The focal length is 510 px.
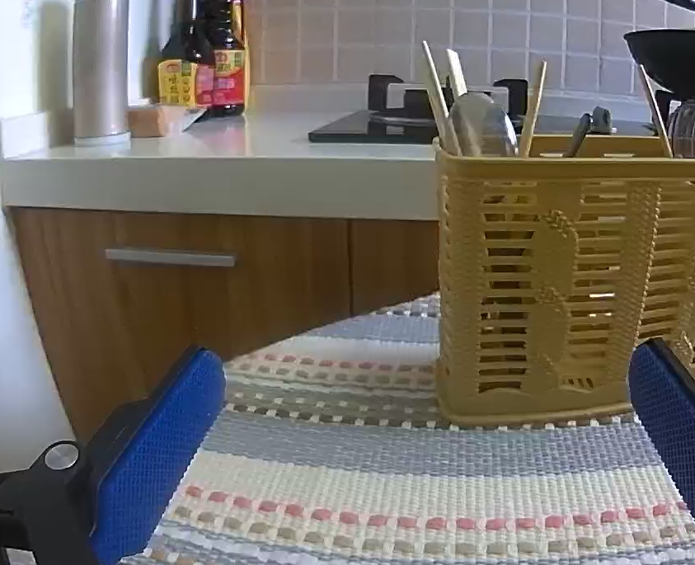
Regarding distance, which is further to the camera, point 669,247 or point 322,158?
point 322,158

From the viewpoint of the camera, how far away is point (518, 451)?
0.794 ft

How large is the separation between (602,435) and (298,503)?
0.525 ft

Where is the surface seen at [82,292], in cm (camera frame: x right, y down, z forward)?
(-29.5, 2.0, 50.8)

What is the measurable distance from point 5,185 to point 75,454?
1.735 ft

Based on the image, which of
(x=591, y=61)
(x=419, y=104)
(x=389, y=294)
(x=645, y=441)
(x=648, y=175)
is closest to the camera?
(x=648, y=175)

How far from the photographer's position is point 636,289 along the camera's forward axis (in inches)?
8.74

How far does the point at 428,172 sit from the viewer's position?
0.388 metres

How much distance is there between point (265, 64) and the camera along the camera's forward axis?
0.949 metres

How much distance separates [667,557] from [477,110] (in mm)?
220

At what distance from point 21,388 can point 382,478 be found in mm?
497

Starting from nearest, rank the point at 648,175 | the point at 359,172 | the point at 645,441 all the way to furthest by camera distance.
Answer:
the point at 648,175, the point at 645,441, the point at 359,172

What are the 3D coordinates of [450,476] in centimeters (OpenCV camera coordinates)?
(4.7, 9.6, 23.3)

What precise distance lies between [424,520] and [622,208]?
0.169m

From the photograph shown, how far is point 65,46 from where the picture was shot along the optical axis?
1.753 feet

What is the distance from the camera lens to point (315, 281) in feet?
1.486

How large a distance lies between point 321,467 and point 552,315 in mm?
138

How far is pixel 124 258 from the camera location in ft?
1.553

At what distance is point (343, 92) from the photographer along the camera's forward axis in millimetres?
948

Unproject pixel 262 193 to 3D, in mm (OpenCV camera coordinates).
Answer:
(-72, -73, 417)

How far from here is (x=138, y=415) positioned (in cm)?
9.1

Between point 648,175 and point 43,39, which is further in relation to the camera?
point 43,39
